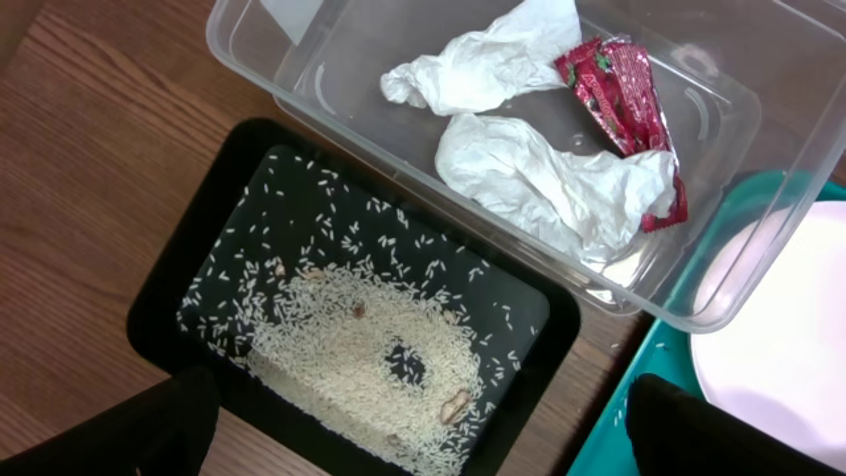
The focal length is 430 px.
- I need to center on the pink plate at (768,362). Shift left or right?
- With the gripper as reference, the pink plate at (768,362) sits to the right.
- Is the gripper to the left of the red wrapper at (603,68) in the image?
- Yes
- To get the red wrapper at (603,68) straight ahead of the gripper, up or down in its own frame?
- In gripper coordinates, pointing straight at the red wrapper at (603,68) requires the gripper to move up.
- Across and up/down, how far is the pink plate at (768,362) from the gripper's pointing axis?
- In the gripper frame, pointing the fingers straight at the pink plate at (768,362) calls for a shift of 24.6 cm right and 14.1 cm down.
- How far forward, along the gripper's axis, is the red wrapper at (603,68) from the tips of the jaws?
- Only counting the approach direction, the red wrapper at (603,68) is forward of the fingertip plane by 23.2 cm.
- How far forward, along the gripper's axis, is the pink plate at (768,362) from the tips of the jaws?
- Along the tool axis, the pink plate at (768,362) sits beyond the tool tip by 16.4 cm.
